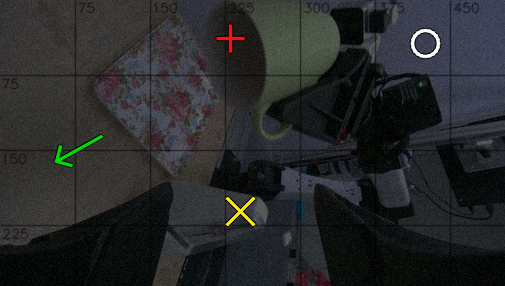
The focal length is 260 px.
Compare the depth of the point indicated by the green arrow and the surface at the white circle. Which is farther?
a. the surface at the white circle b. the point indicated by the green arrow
a.
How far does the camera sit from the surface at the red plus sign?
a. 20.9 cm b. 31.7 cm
a.
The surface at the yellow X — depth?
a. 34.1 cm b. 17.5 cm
a.
